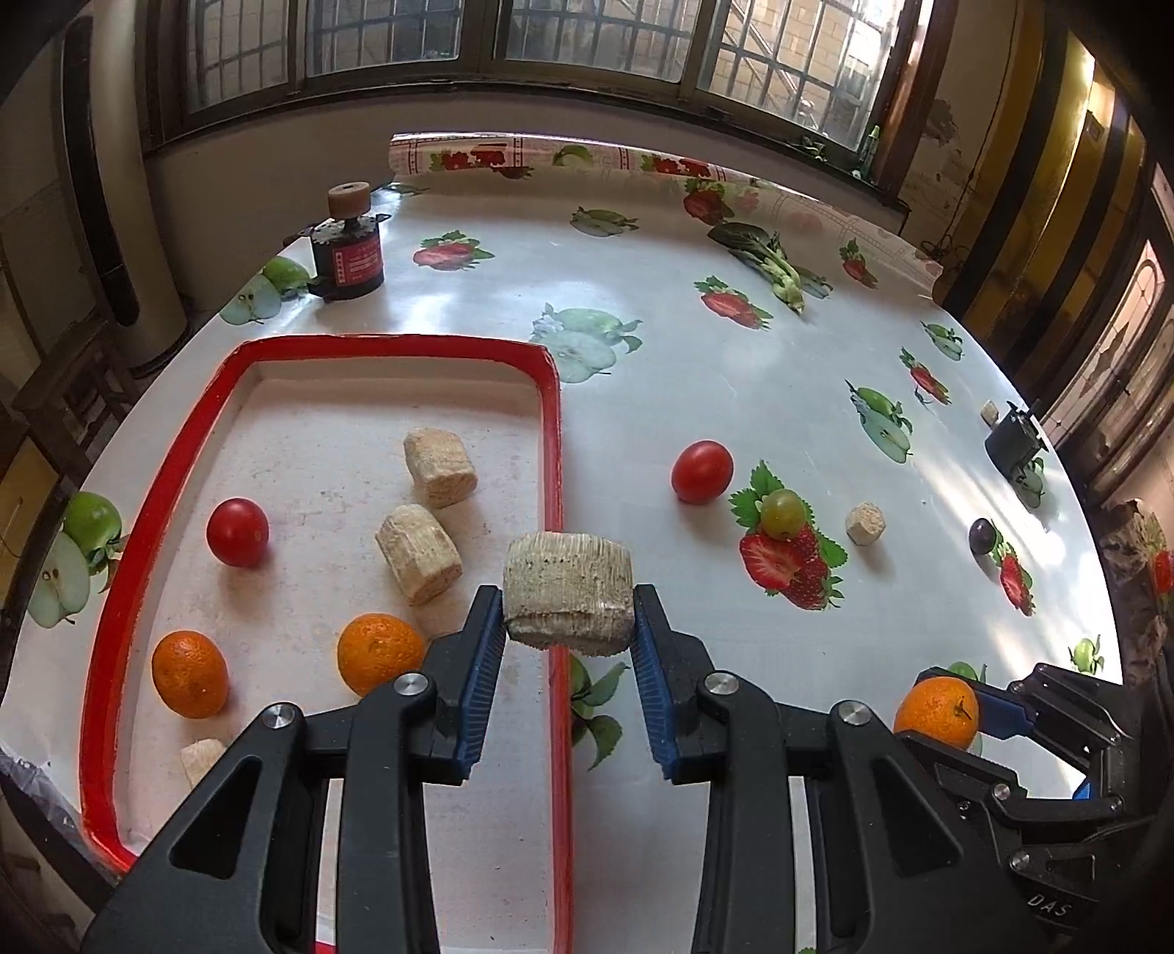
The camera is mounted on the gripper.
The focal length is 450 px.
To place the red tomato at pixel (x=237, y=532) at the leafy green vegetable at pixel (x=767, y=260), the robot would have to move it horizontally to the right in the image.
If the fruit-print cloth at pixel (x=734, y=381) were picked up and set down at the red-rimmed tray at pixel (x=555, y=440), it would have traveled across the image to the left.
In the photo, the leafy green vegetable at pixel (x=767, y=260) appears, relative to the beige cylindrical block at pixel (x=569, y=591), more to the right.
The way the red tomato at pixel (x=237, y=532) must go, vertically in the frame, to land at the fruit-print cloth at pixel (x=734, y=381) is up.
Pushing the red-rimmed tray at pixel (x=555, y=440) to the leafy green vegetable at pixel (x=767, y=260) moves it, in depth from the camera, farther
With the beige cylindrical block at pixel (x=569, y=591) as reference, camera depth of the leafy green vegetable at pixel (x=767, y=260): farther.
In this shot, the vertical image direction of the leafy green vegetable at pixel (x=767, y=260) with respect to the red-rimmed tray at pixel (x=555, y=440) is up.
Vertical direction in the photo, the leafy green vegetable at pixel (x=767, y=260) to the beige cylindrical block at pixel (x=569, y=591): down.
